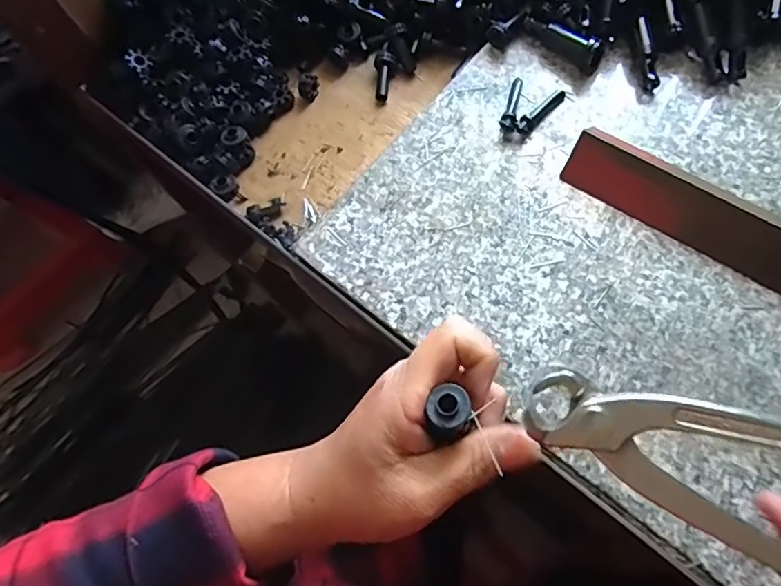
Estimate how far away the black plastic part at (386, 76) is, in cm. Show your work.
Edges: (388, 51), (376, 102)
True size ≈ 4.3 cm
Size in the image = √((388 − 376)² + (102 − 51)²) = 52 px
Focal length ≈ 540 px
Distance = focal length × true size ÷ size in the image = 540 × 4.3 ÷ 52 = 44.7 cm
